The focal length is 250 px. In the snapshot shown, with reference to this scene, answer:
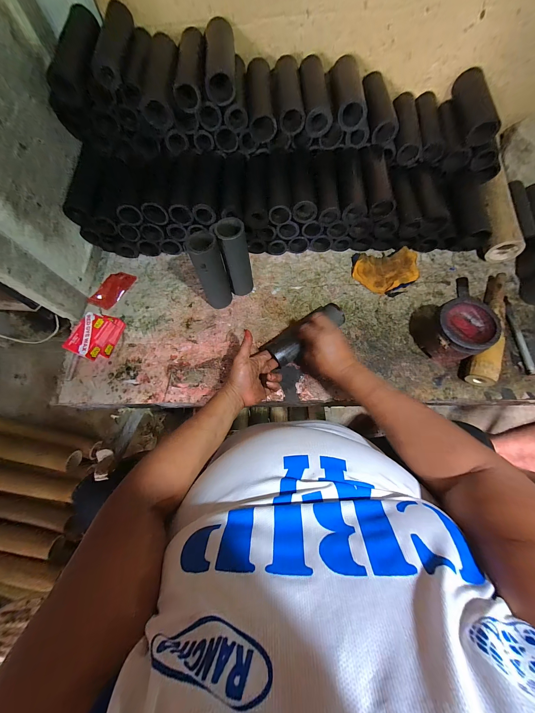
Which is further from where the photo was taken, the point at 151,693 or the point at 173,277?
the point at 173,277

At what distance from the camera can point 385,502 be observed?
27.5cm

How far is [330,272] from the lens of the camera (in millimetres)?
647

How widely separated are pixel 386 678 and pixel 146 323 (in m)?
0.643

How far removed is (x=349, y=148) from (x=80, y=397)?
0.829m

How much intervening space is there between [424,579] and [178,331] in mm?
568

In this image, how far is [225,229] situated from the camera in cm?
47.8

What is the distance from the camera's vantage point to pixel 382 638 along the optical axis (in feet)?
0.556

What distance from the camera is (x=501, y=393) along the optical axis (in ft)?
1.730

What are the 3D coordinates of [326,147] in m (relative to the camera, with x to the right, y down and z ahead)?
(0.138, -0.488, 0.595)

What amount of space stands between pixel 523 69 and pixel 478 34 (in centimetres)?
16.2

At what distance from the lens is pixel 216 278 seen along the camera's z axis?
525 mm

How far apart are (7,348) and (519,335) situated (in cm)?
180.8

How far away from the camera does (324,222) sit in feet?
1.906

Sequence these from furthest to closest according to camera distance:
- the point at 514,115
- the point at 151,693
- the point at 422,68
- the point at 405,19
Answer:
the point at 514,115 > the point at 422,68 > the point at 405,19 > the point at 151,693

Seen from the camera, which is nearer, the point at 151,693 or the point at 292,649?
the point at 151,693

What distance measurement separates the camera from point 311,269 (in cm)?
65.3

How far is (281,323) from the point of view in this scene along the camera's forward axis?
0.601m

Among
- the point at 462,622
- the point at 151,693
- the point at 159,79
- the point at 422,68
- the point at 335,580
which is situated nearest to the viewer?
the point at 151,693

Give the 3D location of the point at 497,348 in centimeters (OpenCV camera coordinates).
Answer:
(45.7, -1.7, 50.7)

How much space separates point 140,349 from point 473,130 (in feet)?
2.903

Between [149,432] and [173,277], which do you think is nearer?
[173,277]

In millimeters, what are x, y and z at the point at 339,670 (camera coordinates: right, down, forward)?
(44, 193, 156)
